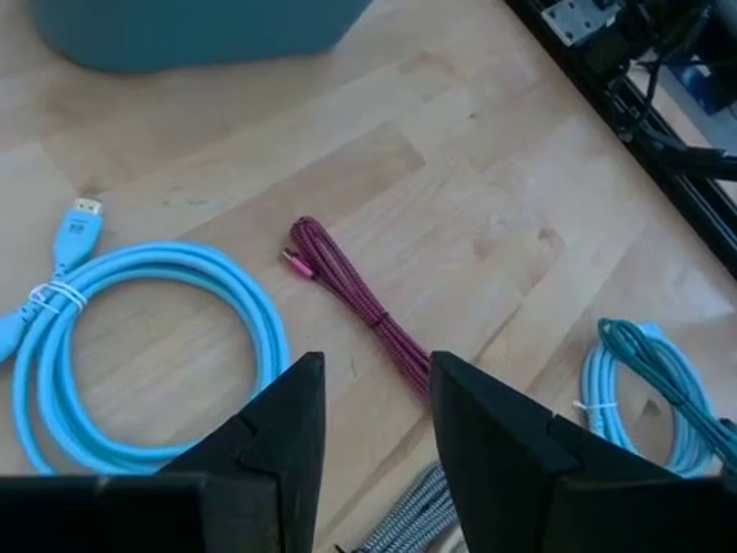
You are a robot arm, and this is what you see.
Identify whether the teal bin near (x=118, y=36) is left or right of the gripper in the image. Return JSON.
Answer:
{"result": "left"}
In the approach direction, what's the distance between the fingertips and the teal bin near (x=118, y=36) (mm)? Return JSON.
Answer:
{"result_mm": 228}
